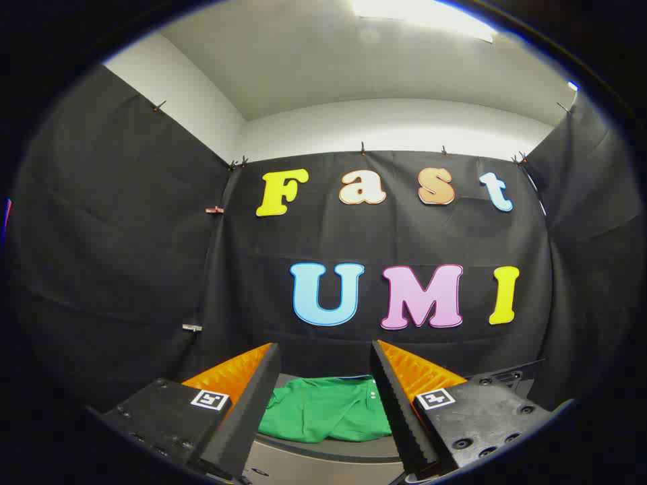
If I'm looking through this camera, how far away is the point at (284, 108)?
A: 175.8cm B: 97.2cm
A
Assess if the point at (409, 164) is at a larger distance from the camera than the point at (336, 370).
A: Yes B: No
A
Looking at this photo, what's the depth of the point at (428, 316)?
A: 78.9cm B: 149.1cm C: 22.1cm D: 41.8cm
A
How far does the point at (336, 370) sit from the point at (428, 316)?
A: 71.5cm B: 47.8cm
B
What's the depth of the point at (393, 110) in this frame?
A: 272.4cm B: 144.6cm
B
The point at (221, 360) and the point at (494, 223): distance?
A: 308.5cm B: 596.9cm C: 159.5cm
C
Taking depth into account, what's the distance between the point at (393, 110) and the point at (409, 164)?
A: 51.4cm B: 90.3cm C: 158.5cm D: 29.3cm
B
